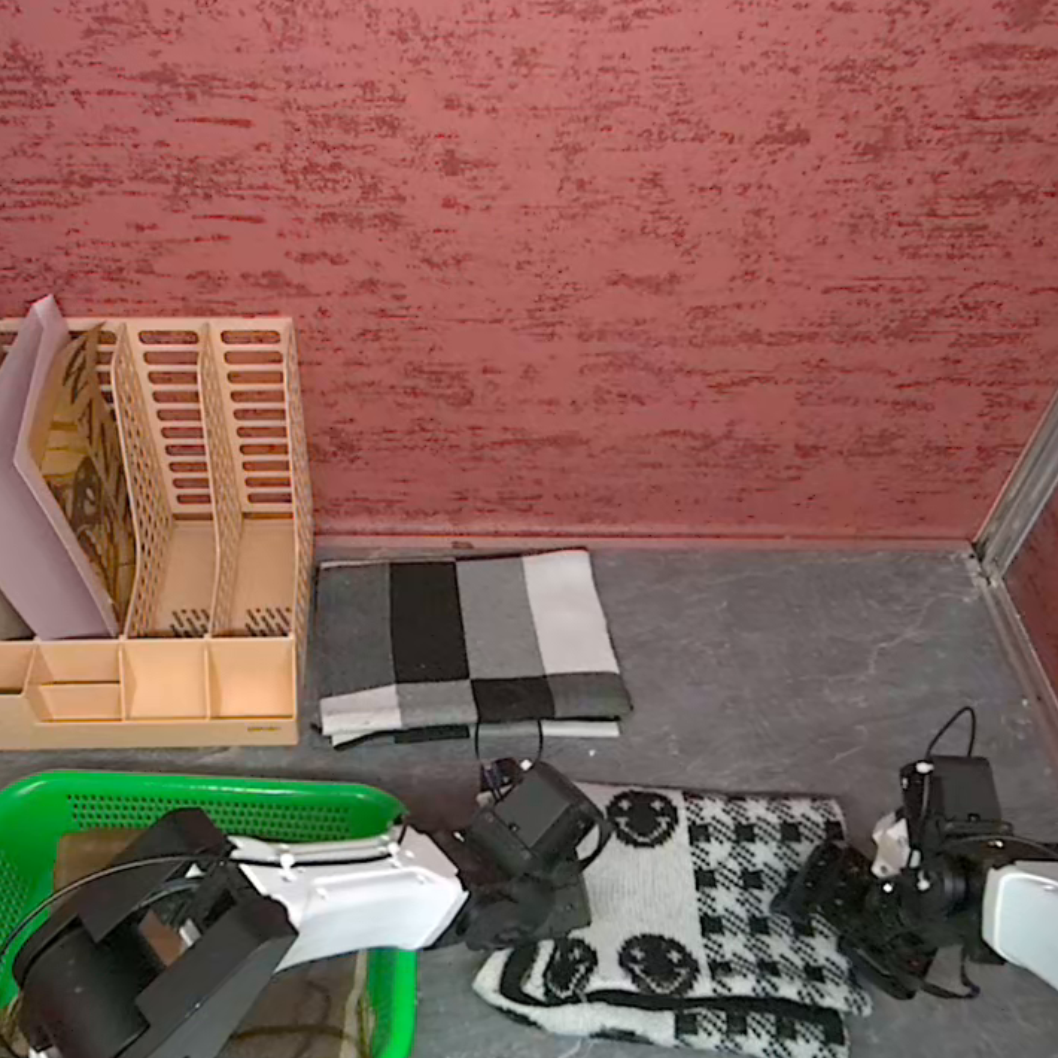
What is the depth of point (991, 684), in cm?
113.0
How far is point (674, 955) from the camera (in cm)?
87.8
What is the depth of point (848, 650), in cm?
114.2
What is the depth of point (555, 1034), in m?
0.868
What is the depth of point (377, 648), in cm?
111.7
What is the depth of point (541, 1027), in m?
0.868
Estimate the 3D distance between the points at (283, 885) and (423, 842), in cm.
15.3
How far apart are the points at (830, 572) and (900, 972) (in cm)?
52.1
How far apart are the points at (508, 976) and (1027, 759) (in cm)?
58.5
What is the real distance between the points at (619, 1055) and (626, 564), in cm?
56.0
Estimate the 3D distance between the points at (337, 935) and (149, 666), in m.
0.503
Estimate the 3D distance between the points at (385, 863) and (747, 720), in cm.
57.8
